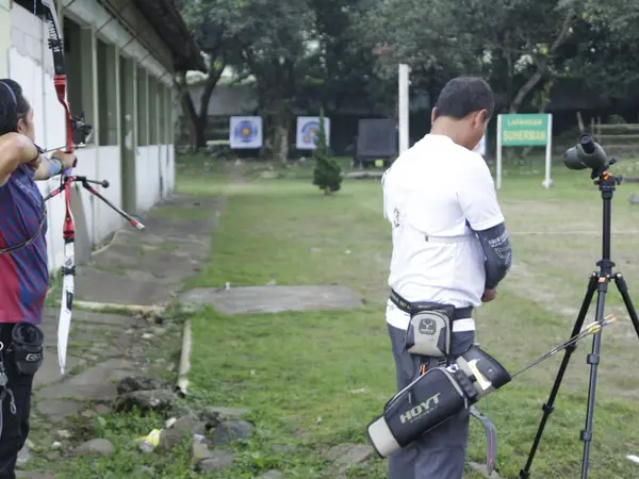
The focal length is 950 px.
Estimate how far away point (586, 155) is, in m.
4.047
